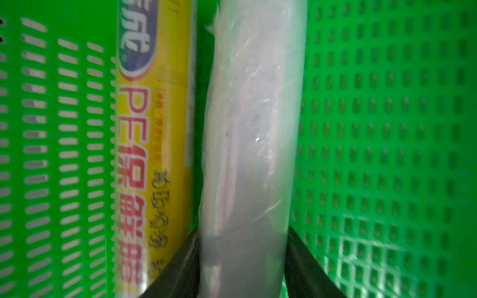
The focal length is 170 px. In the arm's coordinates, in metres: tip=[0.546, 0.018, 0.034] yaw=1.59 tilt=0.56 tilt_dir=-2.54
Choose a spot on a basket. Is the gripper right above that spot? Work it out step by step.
Basket: at (386, 129)
Spot straight below the gripper: (240, 237)
Error right in the picture ≈ 0.073 m
Error up in the picture ≈ 0.057 m
Picture right, in the arm's axes = (cos(yaw), sin(yaw)) = (cos(1.59), sin(1.59)) = (-0.019, 1.000)
Picture up, in the arm's axes = (-sin(yaw), cos(yaw)) = (-1.000, -0.019)
Move = error right * picture right + error up * picture up = 0.073 * (-0.019, 1.000) + 0.057 * (-1.000, -0.019) = (-0.058, 0.072) m
New position = tip + move = (0.546, 0.018) + (-0.058, 0.072) = (0.488, 0.090) m
Distance to move = sqrt((-0.058)^2 + 0.072^2) = 0.092 m
Lined up (within 0.02 m)? 0.092 >= 0.02, so no
